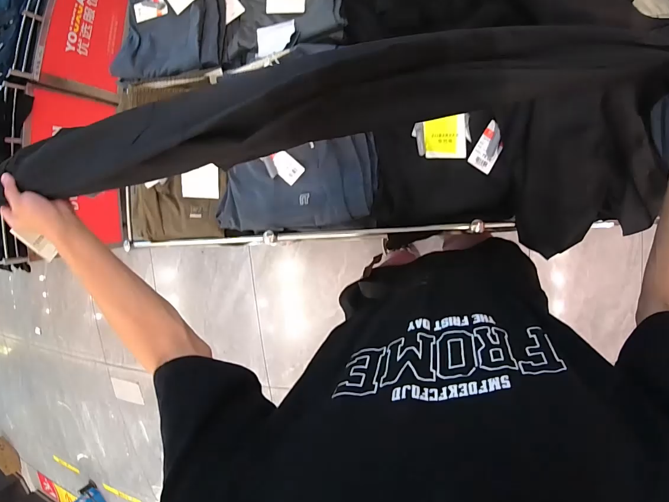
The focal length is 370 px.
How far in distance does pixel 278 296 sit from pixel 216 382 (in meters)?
1.177

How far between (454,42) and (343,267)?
3.969 feet

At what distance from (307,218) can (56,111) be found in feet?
4.254

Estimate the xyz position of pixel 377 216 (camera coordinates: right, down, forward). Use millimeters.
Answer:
(76, -61, 641)

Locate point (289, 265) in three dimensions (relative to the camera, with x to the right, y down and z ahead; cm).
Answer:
(-18.6, 6.1, 150.7)

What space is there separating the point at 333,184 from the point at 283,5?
0.386 metres

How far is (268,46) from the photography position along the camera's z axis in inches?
23.34

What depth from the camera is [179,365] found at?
352 mm

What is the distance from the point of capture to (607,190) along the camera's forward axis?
453 millimetres

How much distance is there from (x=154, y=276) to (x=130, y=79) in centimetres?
125.9

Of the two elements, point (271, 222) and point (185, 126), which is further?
point (271, 222)

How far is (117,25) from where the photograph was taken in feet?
4.344

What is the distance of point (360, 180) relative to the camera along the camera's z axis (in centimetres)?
63.0

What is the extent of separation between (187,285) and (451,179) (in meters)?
1.415

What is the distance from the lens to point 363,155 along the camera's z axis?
622 mm

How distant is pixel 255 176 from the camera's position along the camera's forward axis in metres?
0.651

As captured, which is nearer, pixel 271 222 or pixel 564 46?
pixel 564 46

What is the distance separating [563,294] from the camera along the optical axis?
4.144 feet

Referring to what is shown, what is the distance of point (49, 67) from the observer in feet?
3.355

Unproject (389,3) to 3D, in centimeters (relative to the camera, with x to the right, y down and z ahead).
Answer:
(9.1, -40.2, 49.1)
